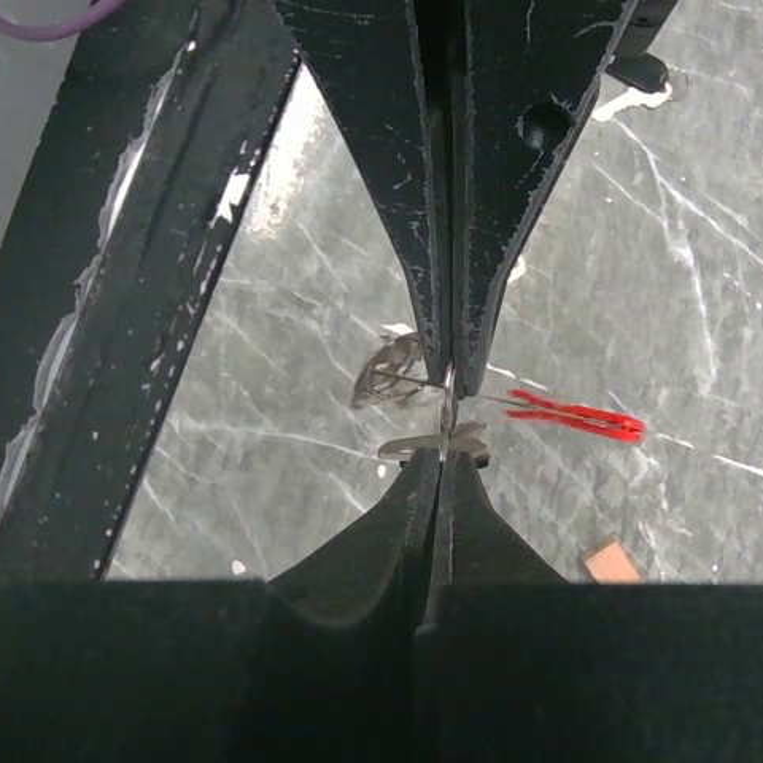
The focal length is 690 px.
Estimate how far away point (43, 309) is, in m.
0.402
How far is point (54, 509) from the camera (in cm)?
41.1
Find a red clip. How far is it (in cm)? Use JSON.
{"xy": [612, 425], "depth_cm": 44.2}
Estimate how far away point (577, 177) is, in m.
0.431
